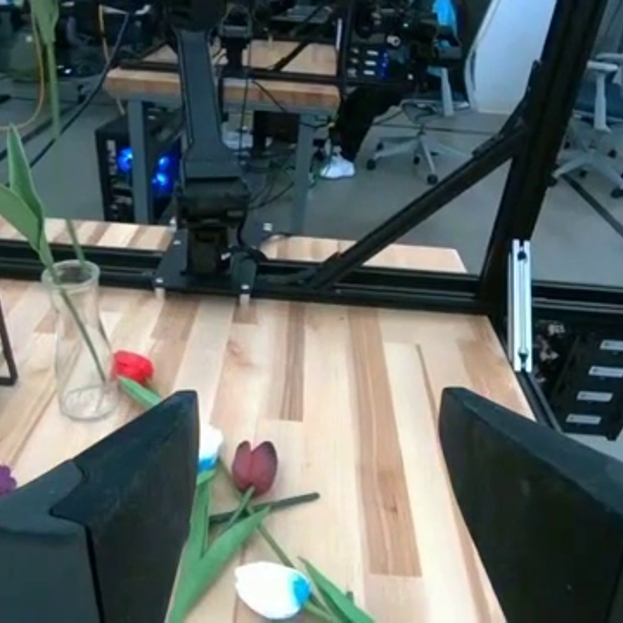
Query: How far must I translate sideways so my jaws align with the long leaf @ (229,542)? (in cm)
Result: left 4.3 cm
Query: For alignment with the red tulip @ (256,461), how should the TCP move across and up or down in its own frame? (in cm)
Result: left 2.5 cm; down 20.8 cm
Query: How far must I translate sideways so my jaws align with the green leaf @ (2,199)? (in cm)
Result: left 18.9 cm
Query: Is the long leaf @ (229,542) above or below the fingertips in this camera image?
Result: below
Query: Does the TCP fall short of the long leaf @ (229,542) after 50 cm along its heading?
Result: nope
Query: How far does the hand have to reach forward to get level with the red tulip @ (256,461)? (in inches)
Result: around 11.3 in
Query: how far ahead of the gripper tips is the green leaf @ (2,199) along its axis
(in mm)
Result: around 273 mm
